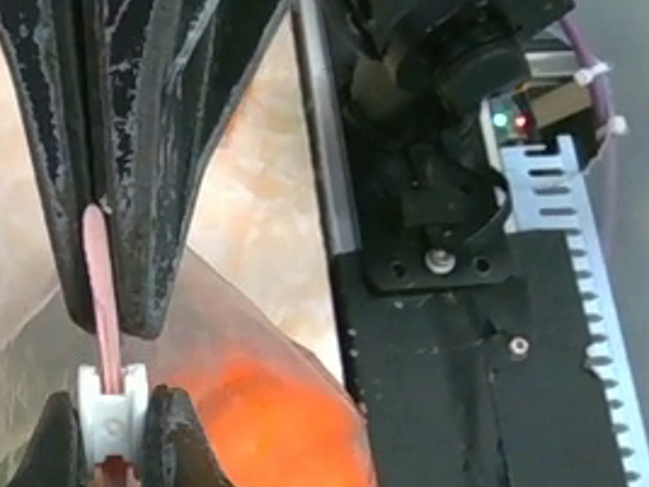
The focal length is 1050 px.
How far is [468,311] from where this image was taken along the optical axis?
1.669 ft

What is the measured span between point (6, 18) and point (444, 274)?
0.391m

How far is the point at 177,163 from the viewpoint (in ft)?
0.485

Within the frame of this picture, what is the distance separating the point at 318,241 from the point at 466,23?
0.138 m

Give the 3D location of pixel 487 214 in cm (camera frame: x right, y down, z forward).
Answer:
(7.4, -1.3, 51.6)

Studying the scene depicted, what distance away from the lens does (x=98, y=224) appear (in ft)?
0.458

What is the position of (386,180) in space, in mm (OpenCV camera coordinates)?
(27, -30, 519)

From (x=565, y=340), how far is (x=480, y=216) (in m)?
0.069

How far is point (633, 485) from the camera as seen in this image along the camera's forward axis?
1.616ft

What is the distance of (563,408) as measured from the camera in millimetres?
499

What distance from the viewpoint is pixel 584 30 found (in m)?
0.589

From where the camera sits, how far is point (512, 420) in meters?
0.491

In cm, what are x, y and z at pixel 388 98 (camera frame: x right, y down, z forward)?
(2.6, -6.5, 49.0)

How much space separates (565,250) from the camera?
0.530 m

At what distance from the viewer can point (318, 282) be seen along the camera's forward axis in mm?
504
